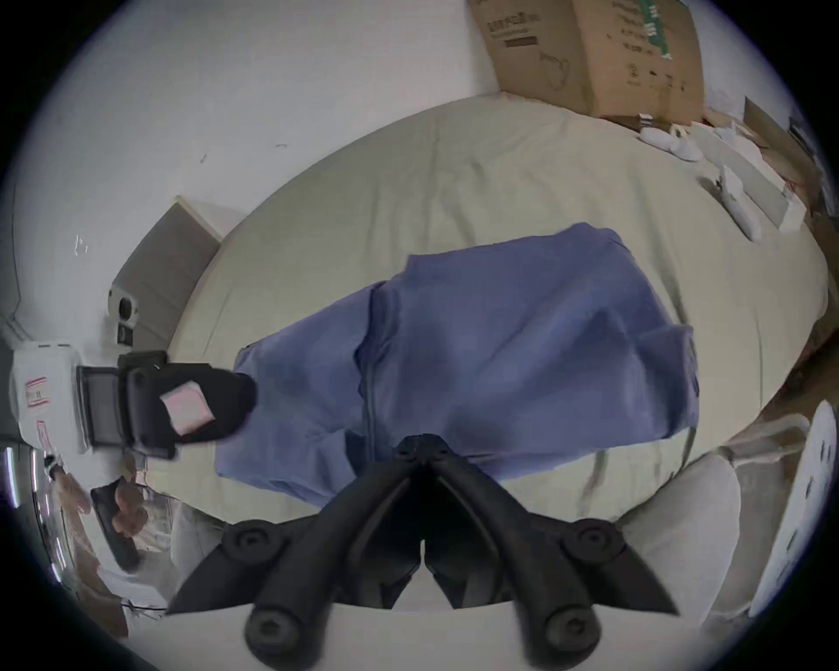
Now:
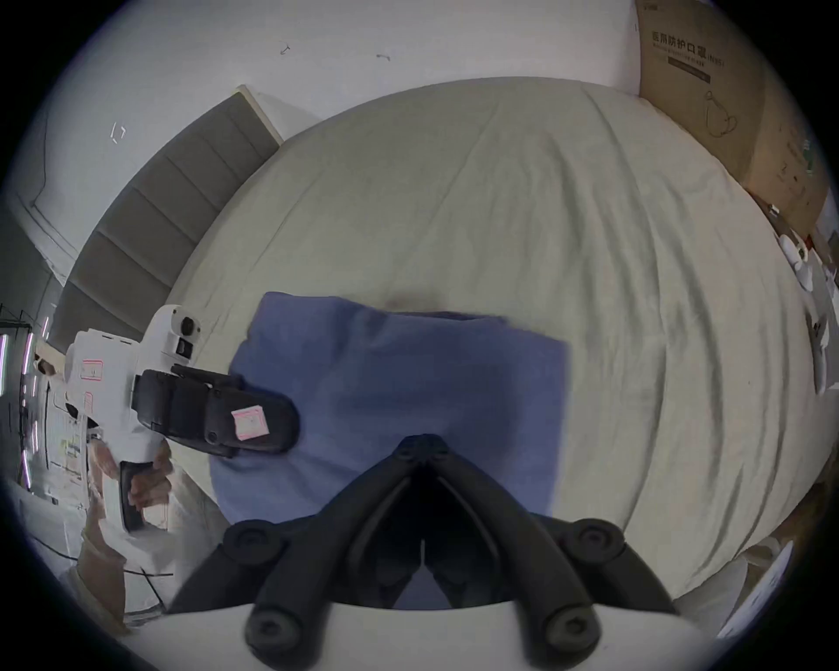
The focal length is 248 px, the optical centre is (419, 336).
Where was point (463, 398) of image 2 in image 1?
[284, 370]
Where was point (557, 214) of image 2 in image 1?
[359, 239]
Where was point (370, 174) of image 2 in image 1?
[267, 258]
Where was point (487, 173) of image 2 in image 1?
[326, 231]
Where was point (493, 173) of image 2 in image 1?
[330, 229]
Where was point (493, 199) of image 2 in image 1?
[324, 249]
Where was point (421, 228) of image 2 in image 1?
[285, 286]
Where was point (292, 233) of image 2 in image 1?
[226, 314]
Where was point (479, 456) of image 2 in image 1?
[293, 400]
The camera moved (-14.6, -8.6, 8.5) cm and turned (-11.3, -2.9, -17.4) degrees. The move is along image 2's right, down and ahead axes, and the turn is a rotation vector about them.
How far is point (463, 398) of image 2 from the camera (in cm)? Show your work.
Match in image 1: (284, 370)
Lens distortion: too large to triangulate
Depth ≈ 14.1 cm
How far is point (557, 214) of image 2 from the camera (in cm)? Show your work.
Match in image 1: (359, 239)
Lens distortion: too large to triangulate
Depth ≈ 19.5 cm
